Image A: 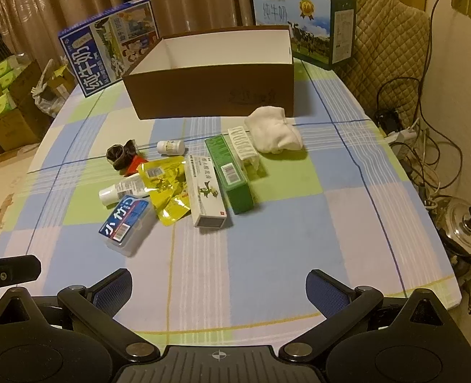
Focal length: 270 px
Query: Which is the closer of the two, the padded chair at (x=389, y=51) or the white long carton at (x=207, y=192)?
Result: The white long carton.
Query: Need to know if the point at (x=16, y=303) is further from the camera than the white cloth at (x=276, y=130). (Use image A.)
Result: No.
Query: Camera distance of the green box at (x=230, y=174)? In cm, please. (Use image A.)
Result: Approximately 35.9 centimeters.
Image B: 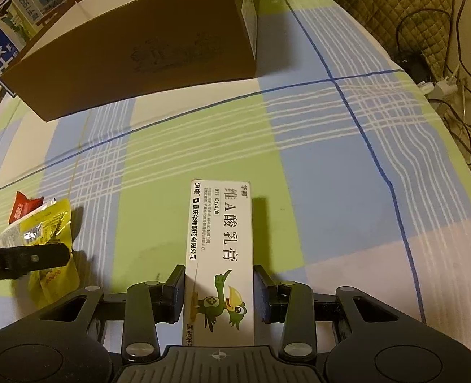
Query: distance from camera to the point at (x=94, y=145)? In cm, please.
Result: Approximately 28.5 centimeters.
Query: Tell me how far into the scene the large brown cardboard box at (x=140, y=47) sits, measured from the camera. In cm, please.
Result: Approximately 23.7 centimeters.
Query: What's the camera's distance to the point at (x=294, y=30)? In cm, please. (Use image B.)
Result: Approximately 30.3 centimeters.
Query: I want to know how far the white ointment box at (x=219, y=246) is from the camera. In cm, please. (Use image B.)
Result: Approximately 13.8 centimeters.
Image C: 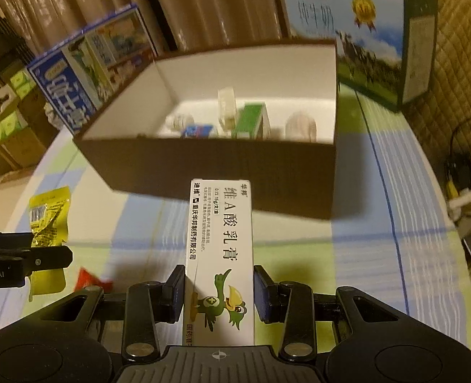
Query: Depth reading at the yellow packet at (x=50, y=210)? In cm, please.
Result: Approximately 21.7 centimeters.
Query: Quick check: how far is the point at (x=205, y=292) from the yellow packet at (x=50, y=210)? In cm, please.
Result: Approximately 19.2 centimeters.
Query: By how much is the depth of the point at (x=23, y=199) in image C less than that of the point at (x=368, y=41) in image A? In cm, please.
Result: 24.8 centimeters.
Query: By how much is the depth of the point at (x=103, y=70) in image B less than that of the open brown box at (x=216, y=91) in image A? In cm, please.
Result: 23.4 centimeters.
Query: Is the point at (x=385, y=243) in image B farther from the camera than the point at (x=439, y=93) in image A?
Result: No.
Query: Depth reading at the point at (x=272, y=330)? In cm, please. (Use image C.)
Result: Approximately 23.0 centimeters.
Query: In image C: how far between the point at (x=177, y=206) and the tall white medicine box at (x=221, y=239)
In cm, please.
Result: Approximately 23.7 centimeters.
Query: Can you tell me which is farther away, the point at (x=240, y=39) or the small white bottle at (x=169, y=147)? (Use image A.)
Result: The point at (x=240, y=39).
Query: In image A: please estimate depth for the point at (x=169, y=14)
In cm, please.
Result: Approximately 137.1 centimeters.
